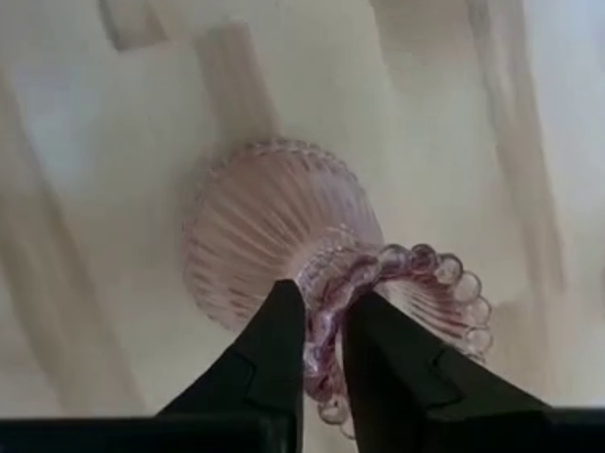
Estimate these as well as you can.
I'm trying to tell which is farther from the camera, the spot at pixel x=315, y=80 or the spot at pixel x=538, y=273. Answer in a sentence. Answer: The spot at pixel x=538, y=273 is the more distant one.
Tell me the distance from the viewpoint to the spot at pixel x=455, y=257. Answer in a sentence. Answer: I'd estimate 20.5 centimeters.
Let me know the depth of the spot at pixel x=396, y=74. Tell me briefly. Answer: Approximately 18.8 centimeters.
So how far away from us is the spot at pixel x=177, y=147 in this picture? Tell me briefly. Answer: Depth: 17.2 centimeters.
